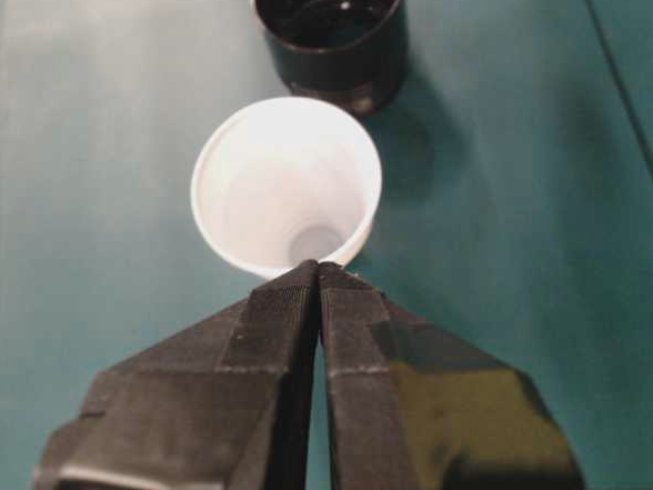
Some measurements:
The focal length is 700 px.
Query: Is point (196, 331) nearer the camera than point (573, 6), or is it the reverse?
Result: point (196, 331)
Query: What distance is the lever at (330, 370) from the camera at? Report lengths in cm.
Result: not in this picture
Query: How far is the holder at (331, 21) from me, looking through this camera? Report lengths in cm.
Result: 38.6
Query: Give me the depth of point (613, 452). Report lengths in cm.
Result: 28.7
